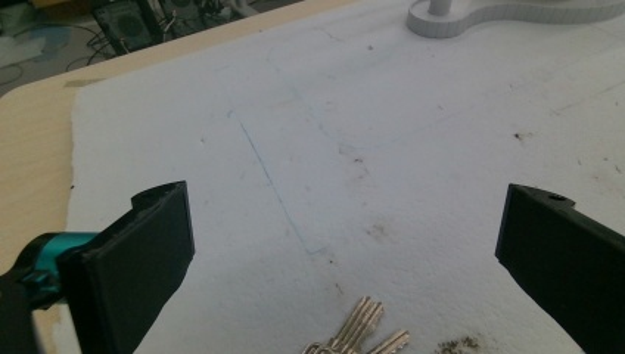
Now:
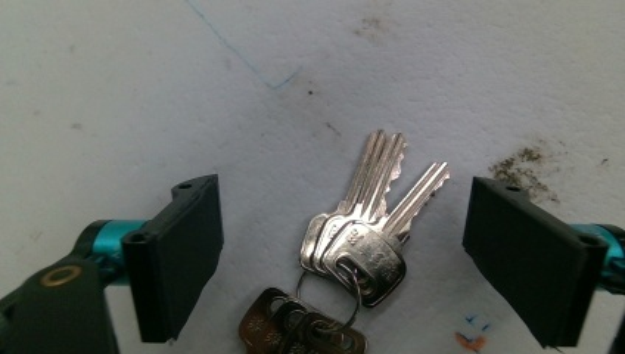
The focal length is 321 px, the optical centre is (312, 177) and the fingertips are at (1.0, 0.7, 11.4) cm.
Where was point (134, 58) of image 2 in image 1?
[237, 215]
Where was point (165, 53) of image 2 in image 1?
[254, 217]
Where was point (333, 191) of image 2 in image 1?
[329, 330]
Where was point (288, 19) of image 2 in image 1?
[329, 215]
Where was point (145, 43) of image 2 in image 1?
[245, 209]
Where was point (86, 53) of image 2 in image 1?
[212, 206]
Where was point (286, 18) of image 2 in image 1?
[328, 214]
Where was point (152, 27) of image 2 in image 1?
[252, 201]
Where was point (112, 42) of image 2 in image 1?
[228, 203]
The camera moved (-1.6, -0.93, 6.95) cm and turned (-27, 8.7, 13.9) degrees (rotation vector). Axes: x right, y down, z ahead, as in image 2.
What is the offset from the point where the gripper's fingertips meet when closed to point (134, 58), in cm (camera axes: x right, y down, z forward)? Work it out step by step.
In image 1: (237, 215)
Lens distortion: small
Corrected for the turn = (237, 215) rotated by (27, -8.7, -13.9) degrees = (171, 84)
Disparity in x = 171 − 134 = 37 px
Pixels from centre = 171 − 312 = -141 px
Depth = (focal length × move right − pixels from centre × move ahead) / disparity = (321 × (-1.6) − (-141) × 6.95) / 37 = (-513.6 − (-979.95)) / 37 = 466.35 / 37 = 12.6 cm
Right of the camera = (x − centre x) × depth / focal length = (134 − 312) × 12.6 / 321 = -7.0 cm
Down from the camera = (y − centre y) × depth / focal length = (58 − 177) × 12.6 / 321 = -4.7 cm
Offset = (right, down, depth) − fingertips = (-7.0, -4.7, 12.6) − (1.0, 0.7, 11.4) = (-8.0, -5.4, 1.2) cm
Between the fingers? no
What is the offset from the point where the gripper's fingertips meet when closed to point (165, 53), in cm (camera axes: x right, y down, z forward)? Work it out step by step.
In image 1: (254, 217)
Lens distortion: small
Corrected for the turn = (254, 217) rotated by (27, -8.7, -13.9) degrees = (191, 82)
Disparity in y = 82 − 53 = 29 px
Pixels from centre = 82 − 177 = -95 px
Depth = (focal length × move down − pixels from centre × move ahead) / disparity = (321 × (-0.93) − (-95) × 6.95) / 29 = (-298.53 − (-660.25)) / 29 = 361.72 / 29 = 12.5 cm
Right of the camera = (x − centre x) × depth / focal length = (165 − 312) × 12.5 / 321 = -5.7 cm
Down from the camera = (y − centre y) × depth / focal length = (53 − 177) × 12.5 / 321 = -4.8 cm
Offset = (right, down, depth) − fingertips = (-5.7, -4.8, 12.5) − (1.0, 0.7, 11.4) = (-6.7, -5.5, 1.1) cm
Between the fingers? no
